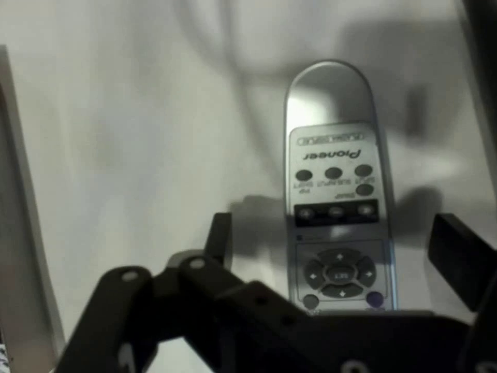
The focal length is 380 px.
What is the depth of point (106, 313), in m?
0.09
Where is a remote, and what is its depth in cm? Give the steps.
Position in the image: (341, 275)
Endpoints: (285, 189), (386, 184)
Apparent size = √((386 − 285)² + (189 − 184)²) = 101 px
Physical size ≈ 4.1 cm
Depth = focal length × physical size / apparent size = 380 × 4.1 / 101 = 15.4 cm
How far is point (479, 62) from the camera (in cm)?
15.8
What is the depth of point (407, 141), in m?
0.17
